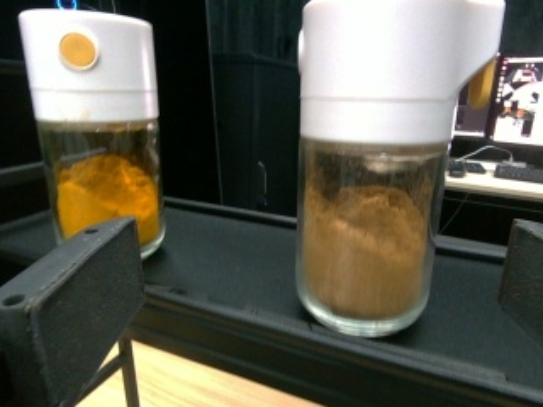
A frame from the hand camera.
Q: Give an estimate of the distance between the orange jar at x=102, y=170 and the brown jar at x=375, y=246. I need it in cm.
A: 12.9 centimetres
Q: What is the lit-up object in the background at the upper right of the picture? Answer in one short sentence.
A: It is a computer monitor.
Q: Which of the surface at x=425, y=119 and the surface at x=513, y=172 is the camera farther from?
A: the surface at x=513, y=172
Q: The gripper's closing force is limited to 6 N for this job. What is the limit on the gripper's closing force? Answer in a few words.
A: 6 N
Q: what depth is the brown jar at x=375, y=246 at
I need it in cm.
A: 13.0 centimetres
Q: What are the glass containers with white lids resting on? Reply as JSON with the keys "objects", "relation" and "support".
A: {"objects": "glass containers with white lids", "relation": "on", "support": "black shelf"}
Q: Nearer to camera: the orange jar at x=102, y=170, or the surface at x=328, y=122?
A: the surface at x=328, y=122
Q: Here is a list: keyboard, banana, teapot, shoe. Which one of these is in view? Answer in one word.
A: Keyboard
